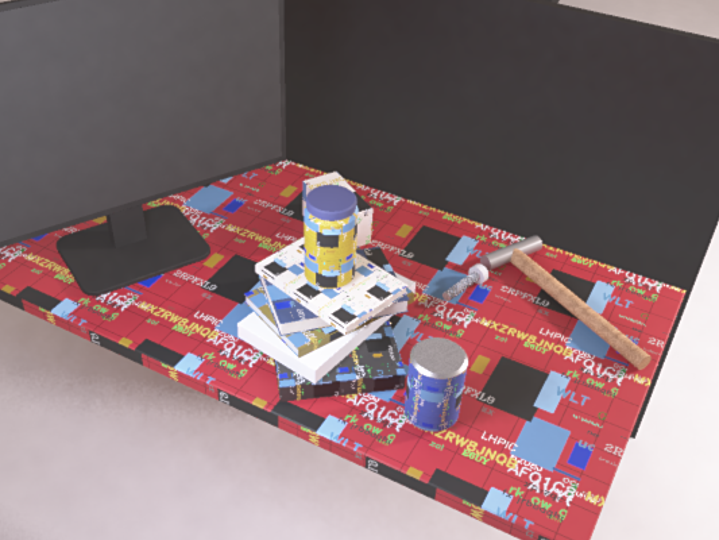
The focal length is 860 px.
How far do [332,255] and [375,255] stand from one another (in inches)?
5.62

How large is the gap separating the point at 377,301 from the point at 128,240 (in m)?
0.48

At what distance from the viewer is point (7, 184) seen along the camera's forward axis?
1228 mm

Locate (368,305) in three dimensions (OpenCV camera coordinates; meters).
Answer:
(0.013, 0.049, 1.172)

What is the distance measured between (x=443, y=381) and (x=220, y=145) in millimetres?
572

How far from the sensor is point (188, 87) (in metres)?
1.31

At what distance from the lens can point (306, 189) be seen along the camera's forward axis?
1.47 m

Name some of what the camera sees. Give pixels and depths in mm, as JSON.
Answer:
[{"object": "hammer", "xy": [564, 296], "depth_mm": 1345}, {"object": "can", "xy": [435, 384], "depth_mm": 1089}, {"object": "bolt", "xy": [474, 277], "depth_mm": 1375}, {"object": "jar", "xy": [329, 236], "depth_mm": 1130}]

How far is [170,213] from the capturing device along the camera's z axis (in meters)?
1.49

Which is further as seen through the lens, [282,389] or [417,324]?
[417,324]

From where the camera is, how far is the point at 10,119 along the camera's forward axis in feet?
3.86

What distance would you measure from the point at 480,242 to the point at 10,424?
121.8cm

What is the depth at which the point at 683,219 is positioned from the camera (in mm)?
1676

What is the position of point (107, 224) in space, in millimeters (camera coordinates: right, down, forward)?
(-430, -77, 1460)

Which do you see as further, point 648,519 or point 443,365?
point 648,519

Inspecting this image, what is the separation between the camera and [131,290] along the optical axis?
1346 mm

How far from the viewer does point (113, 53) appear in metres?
1.21
